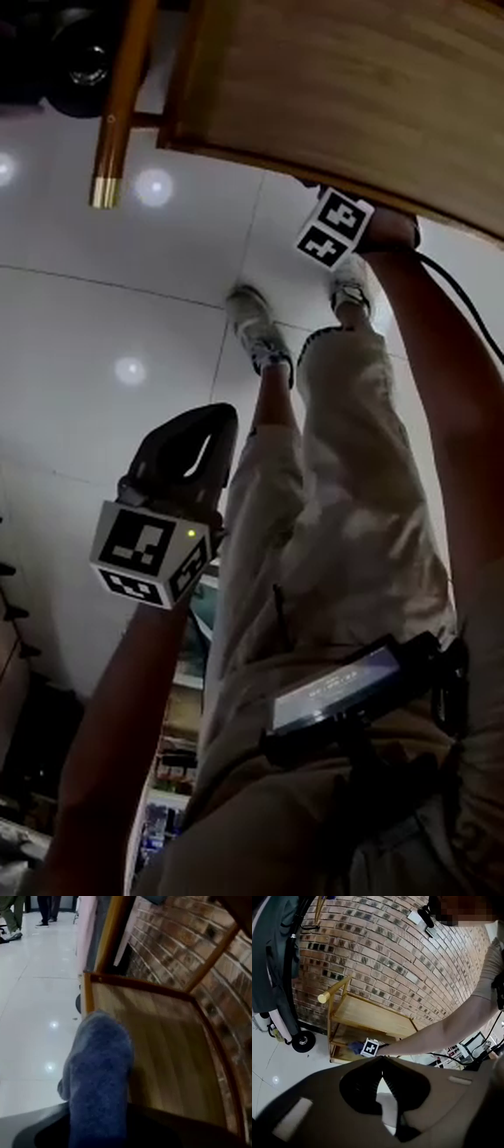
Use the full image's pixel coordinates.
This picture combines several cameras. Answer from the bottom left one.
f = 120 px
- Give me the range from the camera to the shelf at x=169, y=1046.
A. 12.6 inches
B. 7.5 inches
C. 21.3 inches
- B
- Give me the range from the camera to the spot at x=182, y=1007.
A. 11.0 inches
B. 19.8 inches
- A
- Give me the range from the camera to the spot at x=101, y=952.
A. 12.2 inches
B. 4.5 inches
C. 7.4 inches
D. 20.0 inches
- C
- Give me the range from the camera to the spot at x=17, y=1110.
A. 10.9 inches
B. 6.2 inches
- A
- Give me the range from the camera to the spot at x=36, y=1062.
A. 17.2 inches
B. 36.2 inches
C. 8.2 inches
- A
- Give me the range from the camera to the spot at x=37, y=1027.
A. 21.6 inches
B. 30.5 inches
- A
